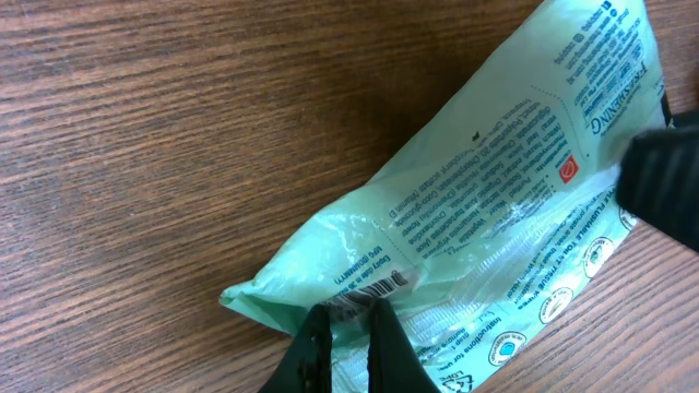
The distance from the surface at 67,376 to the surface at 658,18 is nine inches.
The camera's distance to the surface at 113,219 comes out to three inches.
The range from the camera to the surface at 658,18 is five inches.
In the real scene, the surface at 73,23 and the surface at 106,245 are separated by two inches, point to point.
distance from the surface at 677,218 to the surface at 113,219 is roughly five inches
